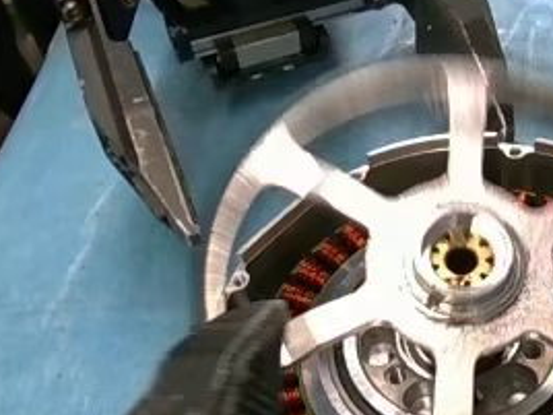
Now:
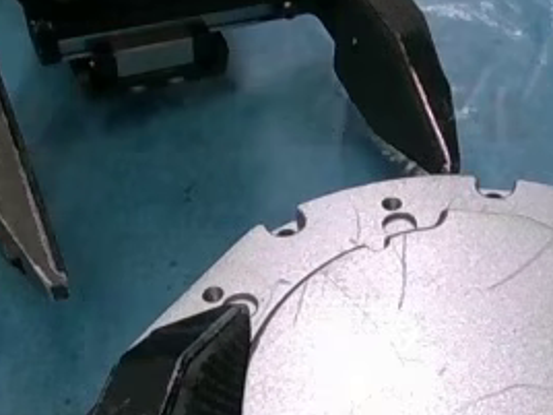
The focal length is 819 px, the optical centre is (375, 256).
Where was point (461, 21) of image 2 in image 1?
out of view
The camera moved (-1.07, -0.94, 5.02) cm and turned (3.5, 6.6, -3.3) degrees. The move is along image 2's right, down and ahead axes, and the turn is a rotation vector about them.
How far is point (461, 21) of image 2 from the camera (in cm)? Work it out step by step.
In image 1: out of view, so can't triangulate
Depth by eye ~ 24.9 cm
